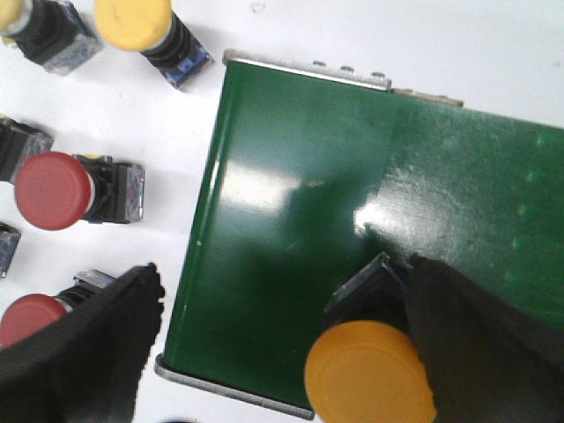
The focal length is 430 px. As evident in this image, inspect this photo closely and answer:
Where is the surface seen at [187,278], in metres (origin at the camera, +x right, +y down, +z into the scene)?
(-0.046, 0.042, 0.210)

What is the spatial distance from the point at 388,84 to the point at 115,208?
163 millimetres

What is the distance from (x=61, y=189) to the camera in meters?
0.208

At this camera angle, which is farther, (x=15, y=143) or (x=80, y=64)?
(x=80, y=64)

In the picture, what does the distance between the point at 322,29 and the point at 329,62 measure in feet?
0.068

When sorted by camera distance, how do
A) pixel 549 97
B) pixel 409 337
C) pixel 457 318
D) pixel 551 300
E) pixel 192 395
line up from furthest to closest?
1. pixel 192 395
2. pixel 549 97
3. pixel 551 300
4. pixel 409 337
5. pixel 457 318

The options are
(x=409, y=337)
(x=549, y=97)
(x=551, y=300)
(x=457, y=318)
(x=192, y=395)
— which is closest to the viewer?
(x=457, y=318)

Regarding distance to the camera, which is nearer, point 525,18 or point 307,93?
point 307,93

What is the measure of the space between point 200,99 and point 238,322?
0.146 m

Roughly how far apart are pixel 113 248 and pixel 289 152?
0.496 feet

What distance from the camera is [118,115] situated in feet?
0.932

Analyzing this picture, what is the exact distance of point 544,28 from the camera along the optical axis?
0.255 metres

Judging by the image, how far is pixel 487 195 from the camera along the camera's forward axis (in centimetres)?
19.2

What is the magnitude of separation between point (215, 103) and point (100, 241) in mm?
117

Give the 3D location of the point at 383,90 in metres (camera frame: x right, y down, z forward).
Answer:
(0.046, -0.046, 0.196)

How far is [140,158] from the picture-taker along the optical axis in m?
0.282

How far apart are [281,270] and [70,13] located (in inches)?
7.81

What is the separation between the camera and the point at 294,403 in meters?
0.201

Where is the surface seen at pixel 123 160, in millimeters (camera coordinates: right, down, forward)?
(-104, -20, 284)

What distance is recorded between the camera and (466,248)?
193mm

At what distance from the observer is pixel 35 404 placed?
2.53 inches

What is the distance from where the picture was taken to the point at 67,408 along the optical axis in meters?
0.073

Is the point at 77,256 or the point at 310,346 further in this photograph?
the point at 77,256
